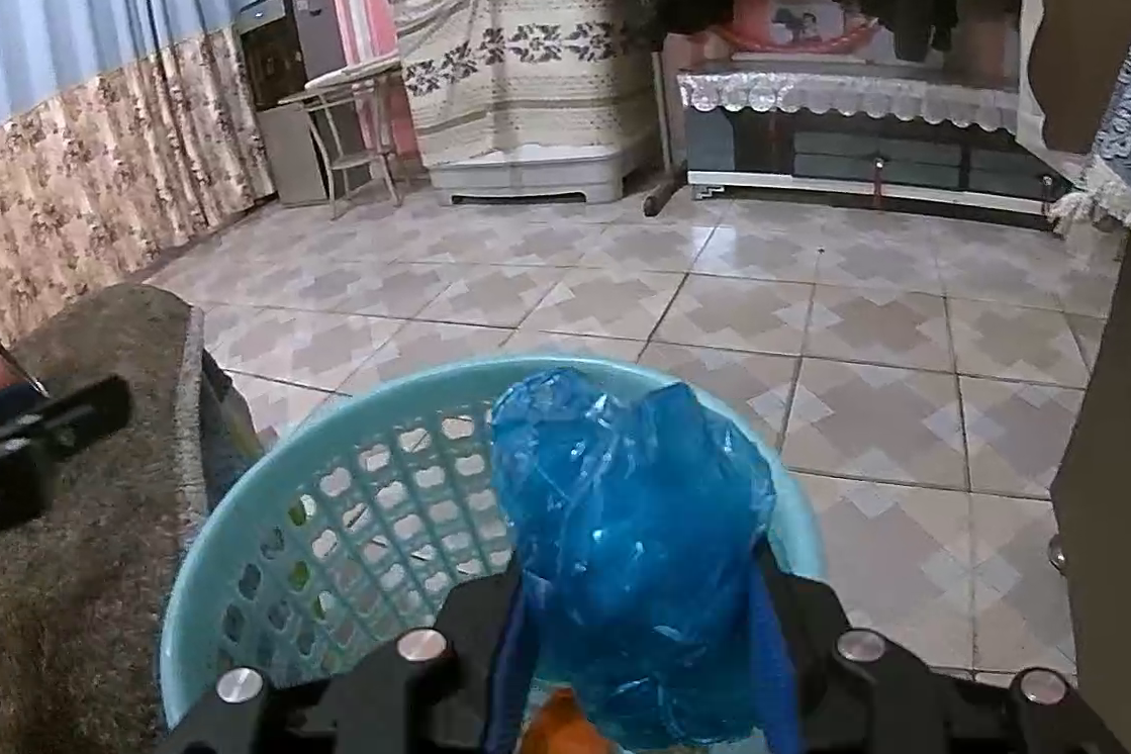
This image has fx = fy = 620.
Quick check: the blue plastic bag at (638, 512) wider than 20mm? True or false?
True.
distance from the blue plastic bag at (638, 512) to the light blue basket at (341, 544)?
Approx. 244mm.
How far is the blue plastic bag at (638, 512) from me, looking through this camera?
Approx. 102mm.
